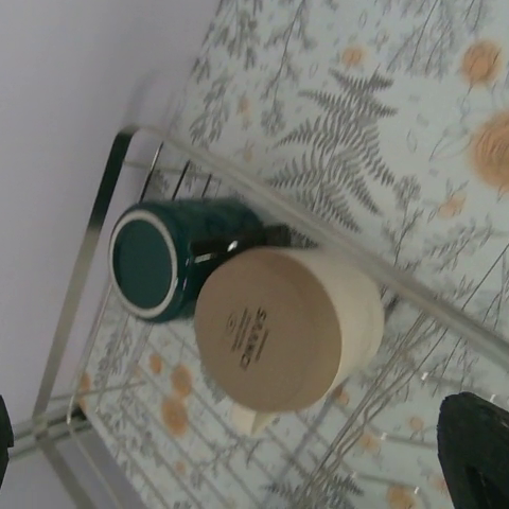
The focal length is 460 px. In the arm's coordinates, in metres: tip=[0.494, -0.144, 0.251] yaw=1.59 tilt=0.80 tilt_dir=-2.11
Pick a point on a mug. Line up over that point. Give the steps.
Mug: at (290, 312)
Spot straight below the gripper: (485, 294)
Error right in the image ≈ -0.066 m
Error up in the image ≈ -0.003 m
Image right, in the arm's axes = (cos(yaw), sin(yaw)) = (cos(1.59), sin(1.59)) = (-0.019, 1.000)
Image up, in the arm's axes = (-sin(yaw), cos(yaw)) = (-1.000, -0.019)
Move = error right × image right + error up × image up = -0.066 × (-0.019, 1.000) + (-0.003) × (-1.000, -0.019) = (0.004, -0.066) m
Goal = tip + move = (0.494, -0.144) + (0.004, -0.066) = (0.498, -0.210) m
Length of the move = √(0.004² + (-0.066)²) = 0.066 m
Already lined up (within 0.02 m)? 0.066 ≥ 0.02, so no
